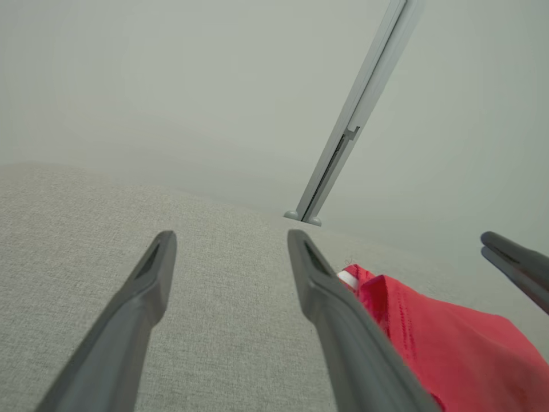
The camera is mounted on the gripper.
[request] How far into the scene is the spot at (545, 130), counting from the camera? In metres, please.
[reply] Roughly 0.764 m.
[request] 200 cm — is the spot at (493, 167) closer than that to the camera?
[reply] yes
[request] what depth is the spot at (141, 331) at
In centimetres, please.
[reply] Around 6.9 cm.
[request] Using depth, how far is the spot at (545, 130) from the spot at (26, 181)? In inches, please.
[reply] They're about 43.2 in apart.
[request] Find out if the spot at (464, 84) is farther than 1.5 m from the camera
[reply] no
